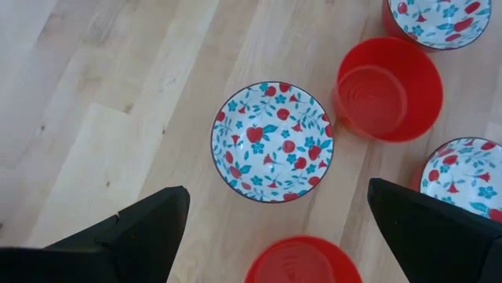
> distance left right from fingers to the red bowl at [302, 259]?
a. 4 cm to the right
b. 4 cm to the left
a. 4 cm to the right
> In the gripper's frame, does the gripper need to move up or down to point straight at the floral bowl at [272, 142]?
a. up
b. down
b. down
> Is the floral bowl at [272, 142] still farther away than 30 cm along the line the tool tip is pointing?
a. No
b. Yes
a. No
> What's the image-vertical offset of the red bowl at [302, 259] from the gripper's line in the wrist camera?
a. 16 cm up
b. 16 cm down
b. 16 cm down
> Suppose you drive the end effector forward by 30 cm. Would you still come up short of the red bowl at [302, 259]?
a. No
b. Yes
a. No
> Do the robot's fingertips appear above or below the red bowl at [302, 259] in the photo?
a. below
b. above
b. above
